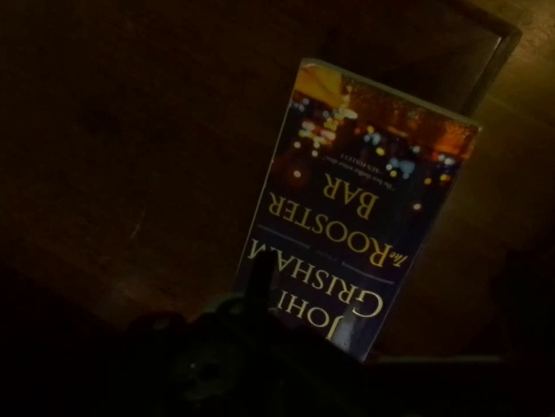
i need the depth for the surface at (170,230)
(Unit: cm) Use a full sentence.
Looking through the camera, the surface at (170,230) is about 33.3 cm away.
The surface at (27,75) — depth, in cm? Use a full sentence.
Seen from the camera, the surface at (27,75) lies at a depth of 32.6 cm.
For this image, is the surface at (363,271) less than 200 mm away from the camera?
no
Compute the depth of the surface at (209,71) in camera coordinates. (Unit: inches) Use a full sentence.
The estimated depth of the surface at (209,71) from the camera is 11.1 in.
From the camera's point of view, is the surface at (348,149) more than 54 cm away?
no
